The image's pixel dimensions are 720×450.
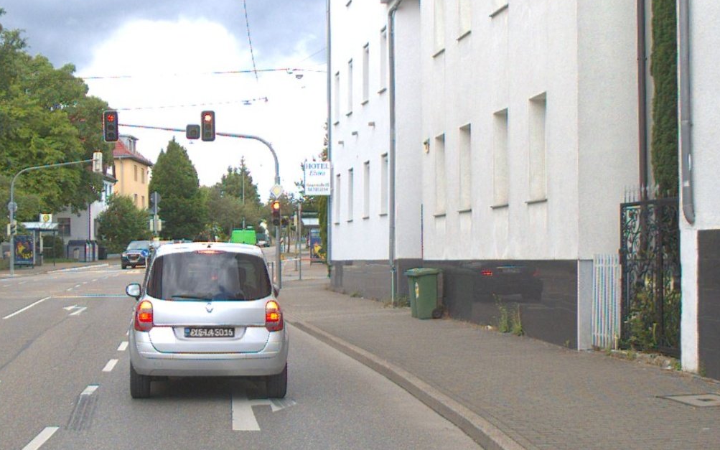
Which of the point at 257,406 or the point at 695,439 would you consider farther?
the point at 257,406

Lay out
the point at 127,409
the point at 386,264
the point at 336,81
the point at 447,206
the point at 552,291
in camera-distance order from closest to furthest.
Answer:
the point at 127,409 < the point at 552,291 < the point at 447,206 < the point at 386,264 < the point at 336,81

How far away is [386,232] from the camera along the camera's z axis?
28.8 m

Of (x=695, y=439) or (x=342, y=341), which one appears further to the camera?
(x=342, y=341)

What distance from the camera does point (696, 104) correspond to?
1291cm

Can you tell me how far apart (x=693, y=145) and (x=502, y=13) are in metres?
6.96

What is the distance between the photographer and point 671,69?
562 inches

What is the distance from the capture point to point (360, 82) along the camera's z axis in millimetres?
32101

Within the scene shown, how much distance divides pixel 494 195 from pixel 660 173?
432 cm

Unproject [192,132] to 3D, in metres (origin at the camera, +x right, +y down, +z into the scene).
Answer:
(-5.94, -3.15, 40.96)

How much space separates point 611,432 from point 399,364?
17.9ft

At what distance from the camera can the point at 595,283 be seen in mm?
15855

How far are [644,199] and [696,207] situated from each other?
3.15 metres

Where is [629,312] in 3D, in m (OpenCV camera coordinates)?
(3.45, 1.08, 15.33)

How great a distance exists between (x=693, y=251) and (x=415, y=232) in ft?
48.6

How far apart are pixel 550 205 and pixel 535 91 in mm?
1717

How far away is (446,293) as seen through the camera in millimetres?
22972

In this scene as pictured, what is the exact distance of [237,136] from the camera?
41.4 meters

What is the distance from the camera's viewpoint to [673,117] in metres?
14.0

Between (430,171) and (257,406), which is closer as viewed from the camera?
(257,406)

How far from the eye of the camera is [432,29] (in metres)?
23.8

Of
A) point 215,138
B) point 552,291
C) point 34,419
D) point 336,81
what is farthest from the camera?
point 215,138

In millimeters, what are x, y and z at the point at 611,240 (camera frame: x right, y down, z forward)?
(3353, 207, 15927)
